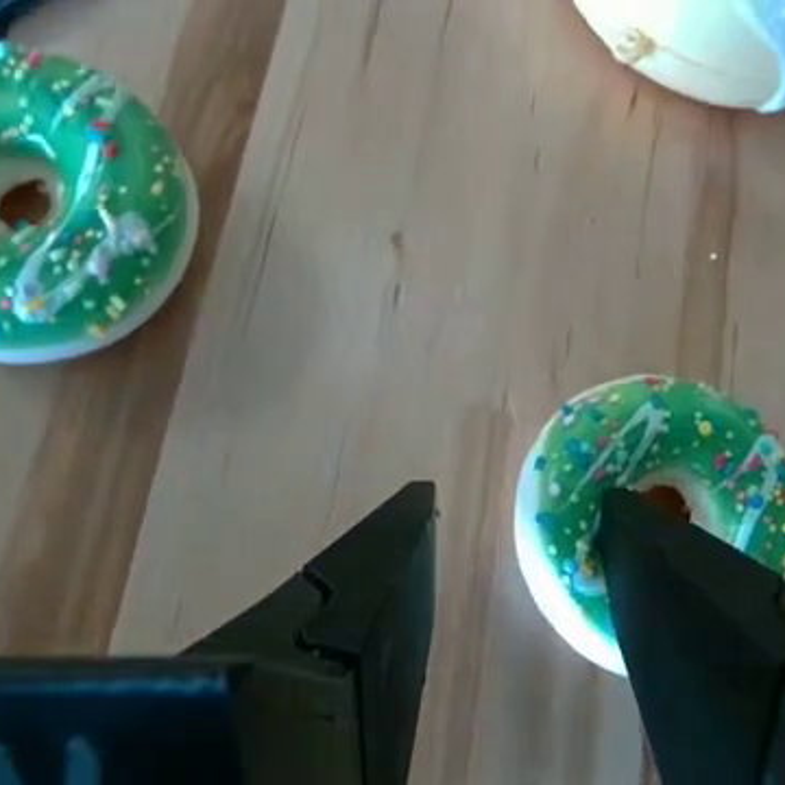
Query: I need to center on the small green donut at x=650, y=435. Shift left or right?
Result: Right
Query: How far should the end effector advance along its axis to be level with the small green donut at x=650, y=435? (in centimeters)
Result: 0.6 centimeters
